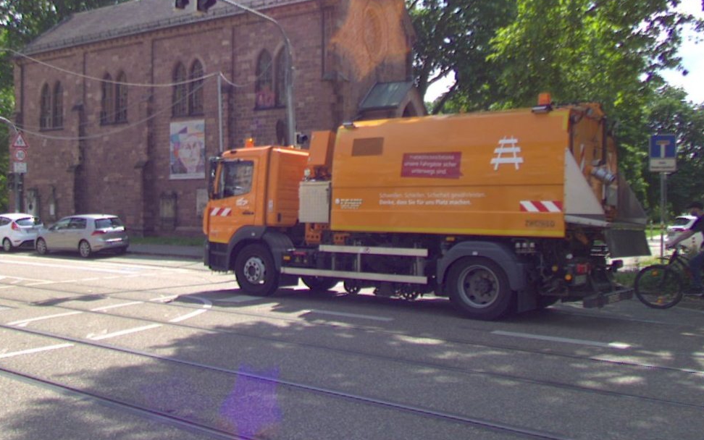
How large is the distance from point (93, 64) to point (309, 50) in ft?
40.1

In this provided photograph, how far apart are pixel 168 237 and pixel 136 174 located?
4451mm

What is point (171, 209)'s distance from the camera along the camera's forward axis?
3170cm

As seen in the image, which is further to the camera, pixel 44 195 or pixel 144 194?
pixel 44 195

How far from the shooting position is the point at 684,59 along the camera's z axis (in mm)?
16831

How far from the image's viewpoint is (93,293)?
11.8 metres

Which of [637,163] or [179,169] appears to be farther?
[179,169]

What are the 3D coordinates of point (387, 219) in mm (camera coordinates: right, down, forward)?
(518, -14, 11429)

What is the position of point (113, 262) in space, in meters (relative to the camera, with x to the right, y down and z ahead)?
(-6.88, 1.21, 20.13)

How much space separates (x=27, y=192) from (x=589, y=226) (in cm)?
3266

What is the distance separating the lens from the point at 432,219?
11.2 metres

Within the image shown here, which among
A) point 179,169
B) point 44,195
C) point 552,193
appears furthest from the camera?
point 44,195

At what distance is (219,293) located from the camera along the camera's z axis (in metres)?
12.2

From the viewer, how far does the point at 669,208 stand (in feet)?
38.1

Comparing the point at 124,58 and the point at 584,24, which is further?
the point at 124,58

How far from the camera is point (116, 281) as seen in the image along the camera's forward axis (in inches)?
548

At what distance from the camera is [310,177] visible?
1311 centimetres

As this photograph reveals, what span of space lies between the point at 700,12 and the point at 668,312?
40.8 ft

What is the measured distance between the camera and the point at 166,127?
3196 cm

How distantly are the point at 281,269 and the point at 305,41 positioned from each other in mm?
17827

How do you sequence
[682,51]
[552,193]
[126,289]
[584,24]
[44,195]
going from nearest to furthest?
[552,193] < [126,289] < [682,51] < [584,24] < [44,195]

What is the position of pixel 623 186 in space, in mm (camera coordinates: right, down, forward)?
(3316, -425, 9738)

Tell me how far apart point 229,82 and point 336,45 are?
5.06 meters
